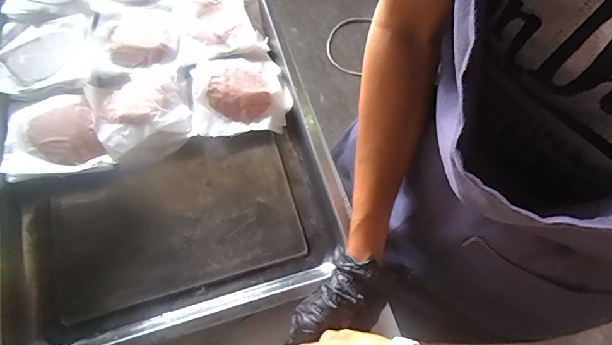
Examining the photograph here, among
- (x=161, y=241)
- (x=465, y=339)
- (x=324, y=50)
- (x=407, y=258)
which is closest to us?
(x=407, y=258)

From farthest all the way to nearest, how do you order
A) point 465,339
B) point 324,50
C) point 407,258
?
point 324,50 > point 465,339 > point 407,258

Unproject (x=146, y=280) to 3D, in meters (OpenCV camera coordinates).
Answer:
(-0.187, 0.126, 0.470)

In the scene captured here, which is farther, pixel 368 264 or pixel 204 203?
pixel 204 203

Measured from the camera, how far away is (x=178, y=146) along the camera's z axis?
0.528m

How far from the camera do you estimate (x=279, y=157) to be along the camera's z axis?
541 mm

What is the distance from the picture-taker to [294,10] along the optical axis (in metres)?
1.538

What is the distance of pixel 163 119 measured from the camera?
1.660ft

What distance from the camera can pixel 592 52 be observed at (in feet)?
0.555

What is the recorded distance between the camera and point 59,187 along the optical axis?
1.720 ft

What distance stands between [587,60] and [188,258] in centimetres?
43.4

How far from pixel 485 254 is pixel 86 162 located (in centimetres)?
44.6

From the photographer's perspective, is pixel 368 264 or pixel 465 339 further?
pixel 465 339

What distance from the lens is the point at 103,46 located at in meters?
0.553

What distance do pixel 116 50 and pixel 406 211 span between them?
0.441 meters

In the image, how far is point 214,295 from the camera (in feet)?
1.527

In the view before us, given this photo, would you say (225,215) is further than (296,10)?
No

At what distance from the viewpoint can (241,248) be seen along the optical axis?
0.489 metres

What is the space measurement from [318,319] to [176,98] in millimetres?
339

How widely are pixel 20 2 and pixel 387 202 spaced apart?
0.604 m

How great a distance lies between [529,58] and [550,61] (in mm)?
10

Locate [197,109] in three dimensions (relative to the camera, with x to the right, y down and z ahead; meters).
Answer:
(-0.137, -0.080, 0.508)

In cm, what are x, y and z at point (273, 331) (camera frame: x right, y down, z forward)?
(-3.7, 17.8, 44.9)
